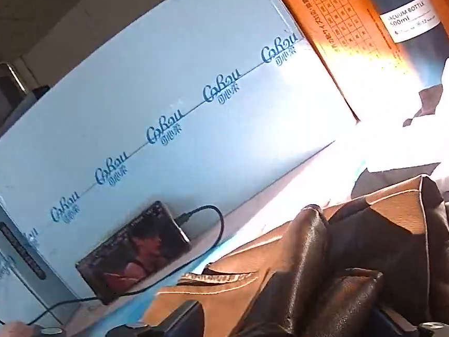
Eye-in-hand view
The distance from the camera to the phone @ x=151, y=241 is 474 millimetres.
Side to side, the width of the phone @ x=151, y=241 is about 71 millimetres.
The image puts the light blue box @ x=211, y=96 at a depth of 459 millimetres.
